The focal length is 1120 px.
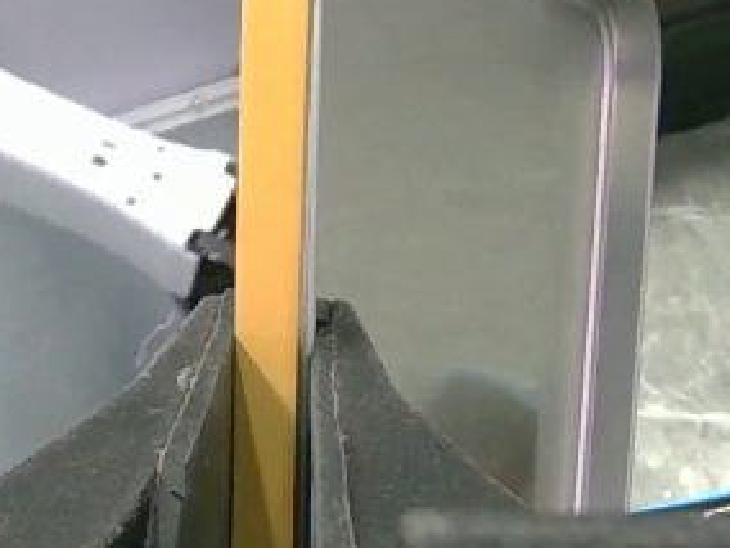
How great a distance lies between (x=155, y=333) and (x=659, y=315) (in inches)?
12.40

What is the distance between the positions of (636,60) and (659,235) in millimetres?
413

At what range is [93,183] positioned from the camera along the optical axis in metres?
0.547

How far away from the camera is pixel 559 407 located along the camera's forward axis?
9.70 inches

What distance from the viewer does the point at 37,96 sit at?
560 mm

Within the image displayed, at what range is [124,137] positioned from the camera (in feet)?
1.849

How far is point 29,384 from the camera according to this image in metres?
0.735

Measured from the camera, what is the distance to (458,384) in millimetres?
202

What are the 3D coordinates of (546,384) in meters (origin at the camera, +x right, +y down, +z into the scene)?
(0.038, 0.023, 0.238)

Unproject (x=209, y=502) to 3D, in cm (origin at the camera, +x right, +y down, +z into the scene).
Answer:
(-1.5, 2.1, 10.6)

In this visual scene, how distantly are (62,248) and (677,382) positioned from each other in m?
0.443

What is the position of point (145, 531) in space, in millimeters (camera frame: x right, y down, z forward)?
(-15, 17, 77)

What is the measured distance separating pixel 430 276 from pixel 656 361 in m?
0.448

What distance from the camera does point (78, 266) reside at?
790 mm

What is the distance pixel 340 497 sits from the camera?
8.3 centimetres

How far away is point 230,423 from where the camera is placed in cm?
12.4

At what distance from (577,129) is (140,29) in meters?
0.645
